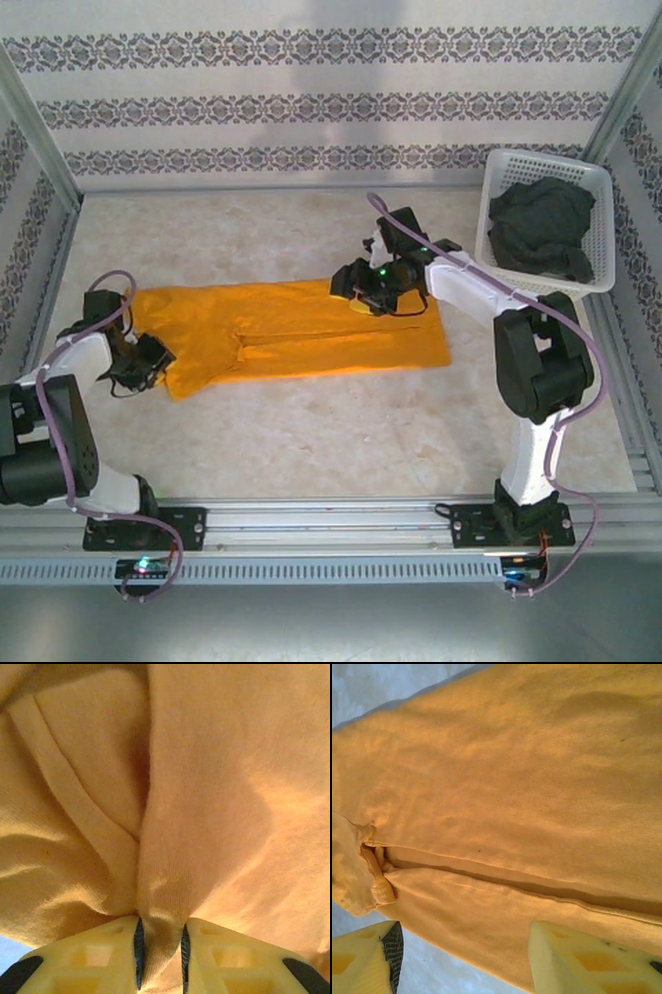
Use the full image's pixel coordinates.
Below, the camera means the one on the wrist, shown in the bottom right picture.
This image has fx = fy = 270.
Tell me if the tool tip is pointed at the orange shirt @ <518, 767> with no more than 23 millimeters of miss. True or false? false
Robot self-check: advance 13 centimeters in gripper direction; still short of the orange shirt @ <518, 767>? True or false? false
